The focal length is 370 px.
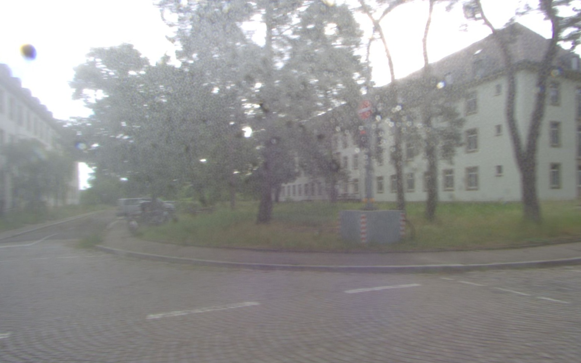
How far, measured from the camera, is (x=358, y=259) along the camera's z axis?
29.4 feet

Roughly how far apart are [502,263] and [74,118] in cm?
2735

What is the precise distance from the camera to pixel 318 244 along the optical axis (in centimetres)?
1029

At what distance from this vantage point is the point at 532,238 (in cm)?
1096

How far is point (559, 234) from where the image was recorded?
37.6ft

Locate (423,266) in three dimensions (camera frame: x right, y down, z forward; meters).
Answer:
(2.94, 1.80, 7.90)

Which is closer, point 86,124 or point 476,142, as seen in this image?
point 86,124

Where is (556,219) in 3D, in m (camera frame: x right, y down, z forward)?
(9.63, 1.31, 12.82)

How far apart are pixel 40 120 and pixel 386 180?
43.1m

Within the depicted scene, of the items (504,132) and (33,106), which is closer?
(504,132)

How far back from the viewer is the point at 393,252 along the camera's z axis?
9.55m

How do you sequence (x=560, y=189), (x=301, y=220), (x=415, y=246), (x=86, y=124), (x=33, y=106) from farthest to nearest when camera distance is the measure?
(x=33, y=106) → (x=560, y=189) → (x=86, y=124) → (x=301, y=220) → (x=415, y=246)

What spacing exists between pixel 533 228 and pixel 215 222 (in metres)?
12.2

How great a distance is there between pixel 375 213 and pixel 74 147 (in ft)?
75.3

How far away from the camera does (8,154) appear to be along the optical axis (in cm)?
3250

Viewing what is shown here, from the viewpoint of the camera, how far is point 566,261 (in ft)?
27.1

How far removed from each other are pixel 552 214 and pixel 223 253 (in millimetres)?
11167

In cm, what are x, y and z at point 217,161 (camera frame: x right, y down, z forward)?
(-1225, -311, 6204)

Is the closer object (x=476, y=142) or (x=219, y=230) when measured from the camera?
(x=219, y=230)

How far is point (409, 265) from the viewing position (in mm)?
8058

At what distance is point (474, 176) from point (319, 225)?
2412cm

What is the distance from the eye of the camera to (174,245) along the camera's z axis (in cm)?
1206

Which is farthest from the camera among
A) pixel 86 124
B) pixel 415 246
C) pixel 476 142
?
pixel 476 142
